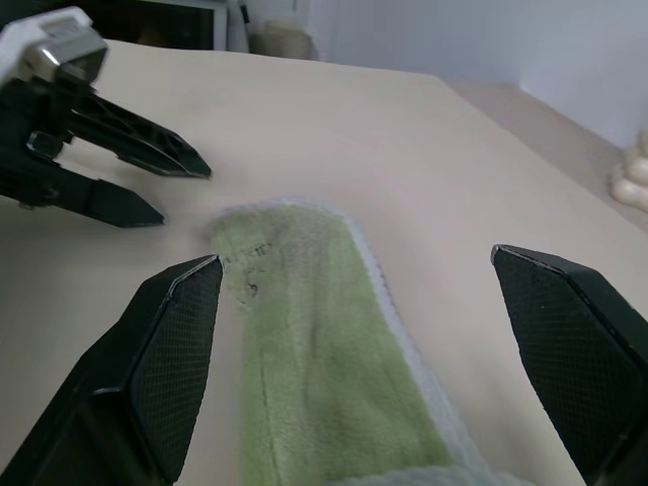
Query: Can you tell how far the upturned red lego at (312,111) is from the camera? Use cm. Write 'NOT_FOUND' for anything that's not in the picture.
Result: NOT_FOUND
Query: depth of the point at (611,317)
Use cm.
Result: 6.4 cm.
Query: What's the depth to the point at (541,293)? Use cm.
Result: 8.1 cm.
